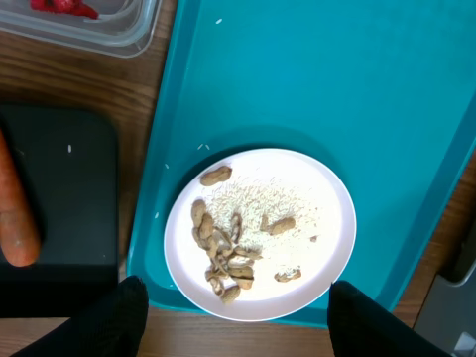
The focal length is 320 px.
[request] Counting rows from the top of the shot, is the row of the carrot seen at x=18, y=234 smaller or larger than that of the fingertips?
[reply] smaller
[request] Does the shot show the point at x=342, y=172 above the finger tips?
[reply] yes
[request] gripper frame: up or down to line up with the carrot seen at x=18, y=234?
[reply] down
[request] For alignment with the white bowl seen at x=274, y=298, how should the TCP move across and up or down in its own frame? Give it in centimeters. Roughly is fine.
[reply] right 4 centimetres, down 20 centimetres
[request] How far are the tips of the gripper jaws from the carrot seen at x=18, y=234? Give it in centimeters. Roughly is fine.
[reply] 25 centimetres
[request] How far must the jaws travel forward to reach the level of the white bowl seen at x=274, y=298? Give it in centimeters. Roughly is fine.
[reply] 19 centimetres
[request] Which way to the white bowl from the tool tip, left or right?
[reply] right
